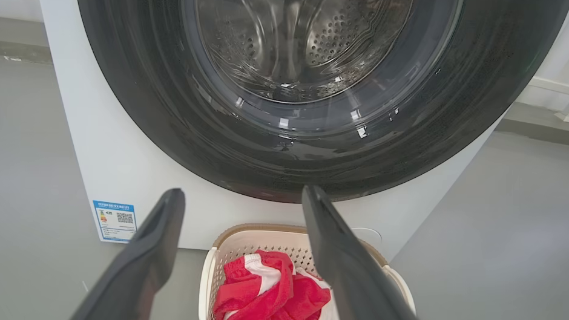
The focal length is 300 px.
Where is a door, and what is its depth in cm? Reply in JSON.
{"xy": [325, 163], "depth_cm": 44.2}
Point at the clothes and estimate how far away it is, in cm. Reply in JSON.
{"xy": [266, 308], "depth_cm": 40.1}
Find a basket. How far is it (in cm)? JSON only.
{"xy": [241, 235], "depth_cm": 52.4}
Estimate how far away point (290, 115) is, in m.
0.452
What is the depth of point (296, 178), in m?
0.455
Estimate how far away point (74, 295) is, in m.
0.507
